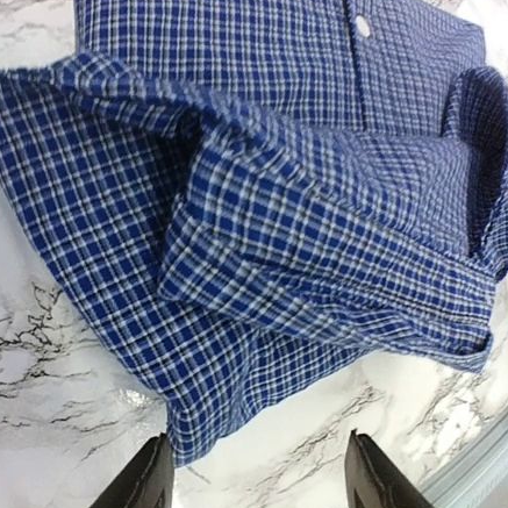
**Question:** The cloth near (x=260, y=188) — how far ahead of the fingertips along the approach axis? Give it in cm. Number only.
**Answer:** 5.0

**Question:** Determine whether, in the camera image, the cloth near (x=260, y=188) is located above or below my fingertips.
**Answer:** Above.

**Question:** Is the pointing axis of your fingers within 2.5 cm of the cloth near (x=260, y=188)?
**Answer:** No.

